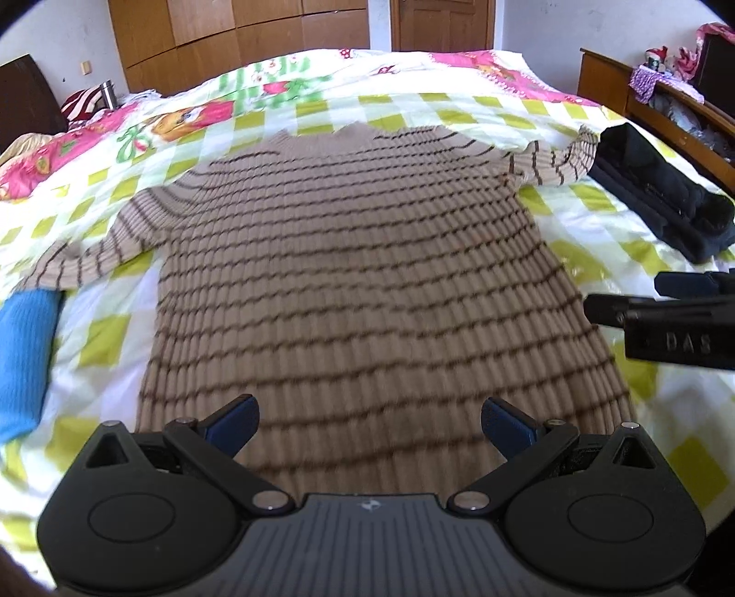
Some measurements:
Find the depth of the sweater seen at <358, 275>. (in cm) Roughly is fine. Say it as you would aloud. Answer: twenty-seven centimetres
